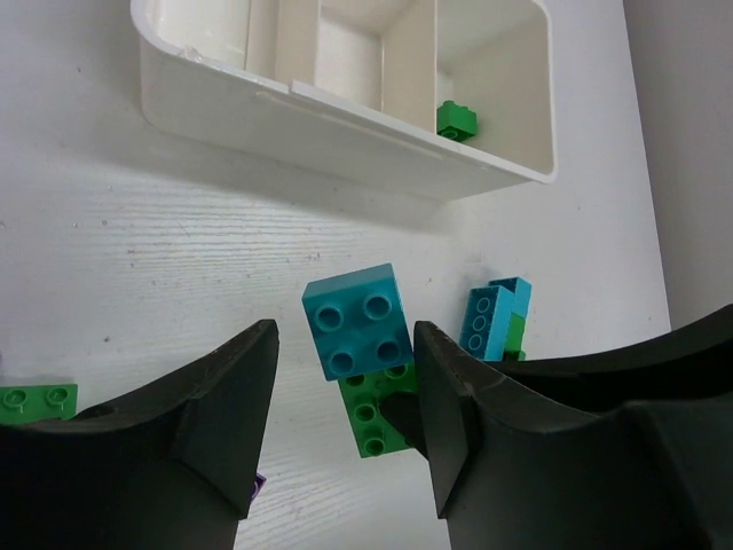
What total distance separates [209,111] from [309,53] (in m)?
0.07

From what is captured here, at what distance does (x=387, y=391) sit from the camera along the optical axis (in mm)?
172

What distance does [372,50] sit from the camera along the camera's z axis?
0.35m

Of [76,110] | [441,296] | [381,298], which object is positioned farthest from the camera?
[441,296]

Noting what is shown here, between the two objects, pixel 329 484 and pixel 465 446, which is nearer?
pixel 465 446

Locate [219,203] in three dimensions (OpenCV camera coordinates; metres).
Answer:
(-0.092, -0.048, 0.275)

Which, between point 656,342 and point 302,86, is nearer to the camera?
point 656,342

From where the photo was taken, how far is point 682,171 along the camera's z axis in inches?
23.69

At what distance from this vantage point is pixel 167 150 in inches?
10.31

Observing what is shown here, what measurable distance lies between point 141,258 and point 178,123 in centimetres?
7.8

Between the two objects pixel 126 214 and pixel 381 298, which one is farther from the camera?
pixel 126 214

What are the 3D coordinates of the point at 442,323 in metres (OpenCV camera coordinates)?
(0.060, 0.034, 0.364)

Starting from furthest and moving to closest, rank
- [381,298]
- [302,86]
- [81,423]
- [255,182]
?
[255,182], [302,86], [381,298], [81,423]

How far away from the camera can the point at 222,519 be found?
0.09 m

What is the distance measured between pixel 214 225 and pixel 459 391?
0.22 m

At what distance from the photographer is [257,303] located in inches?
11.08

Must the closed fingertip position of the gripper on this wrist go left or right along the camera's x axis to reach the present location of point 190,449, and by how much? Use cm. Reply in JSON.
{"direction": "left", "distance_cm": 2.3}

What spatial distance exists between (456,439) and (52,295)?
0.740ft

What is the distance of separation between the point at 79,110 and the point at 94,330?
0.12 meters

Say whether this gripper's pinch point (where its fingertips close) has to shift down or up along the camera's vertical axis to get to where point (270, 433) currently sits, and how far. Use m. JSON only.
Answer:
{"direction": "down", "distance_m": 0.078}

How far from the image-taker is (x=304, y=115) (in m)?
0.23

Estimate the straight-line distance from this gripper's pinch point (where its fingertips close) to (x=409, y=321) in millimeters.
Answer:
201

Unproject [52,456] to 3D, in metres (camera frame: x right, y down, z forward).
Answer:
(-0.032, 0.017, 0.044)

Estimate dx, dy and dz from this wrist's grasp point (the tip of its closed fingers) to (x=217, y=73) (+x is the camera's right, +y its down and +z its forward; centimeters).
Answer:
(-6.0, -10.6, 4.4)

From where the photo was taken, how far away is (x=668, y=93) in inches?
24.09

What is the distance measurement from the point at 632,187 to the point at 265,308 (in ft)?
1.69

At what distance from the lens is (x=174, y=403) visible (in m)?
0.08
